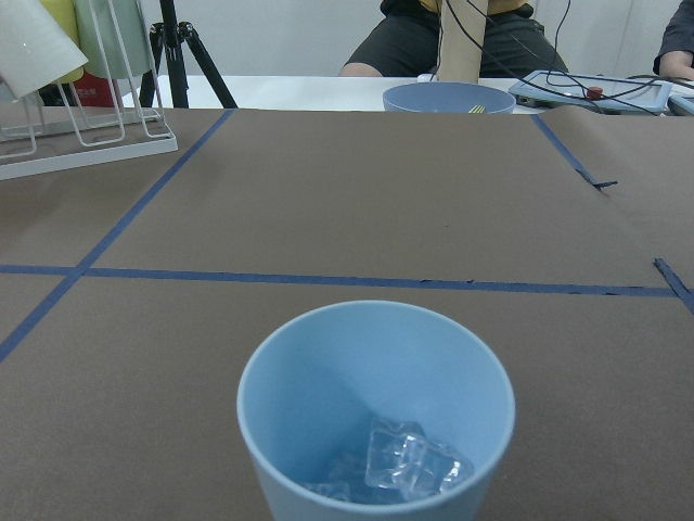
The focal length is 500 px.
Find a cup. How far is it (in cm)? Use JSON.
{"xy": [345, 364], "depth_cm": 18.2}
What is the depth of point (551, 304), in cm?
31.5
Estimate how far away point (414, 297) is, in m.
0.322
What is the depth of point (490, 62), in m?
1.388
